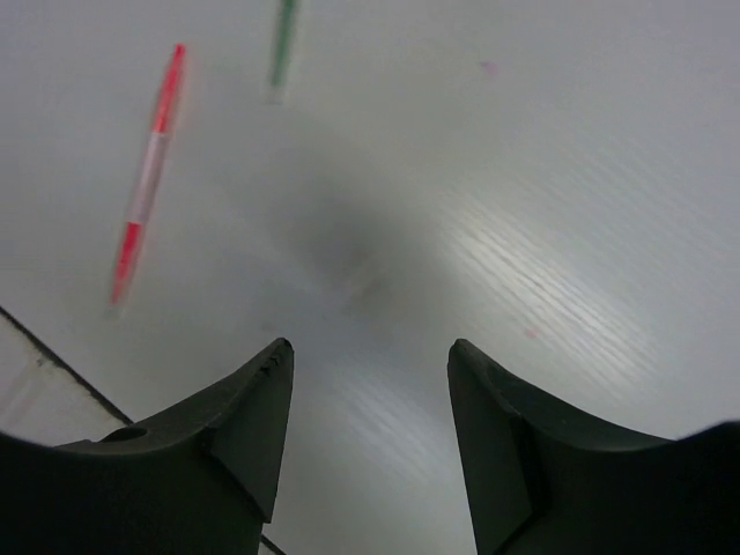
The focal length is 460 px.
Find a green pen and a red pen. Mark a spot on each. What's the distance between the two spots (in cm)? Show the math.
Green pen: pixel (283, 60), depth ≈ 22.4 cm
Red pen: pixel (137, 216), depth ≈ 23.7 cm
Offset across the image ≈ 11.0 cm
Depth offset = 23.7 − 22.4 = 1.3 cm
Distance = √(offset across the image² + depth offset²) = √(11.0² + 1.3²) = 11.1 cm
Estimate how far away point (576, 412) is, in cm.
8.7
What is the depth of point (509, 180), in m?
0.218
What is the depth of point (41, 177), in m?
0.241
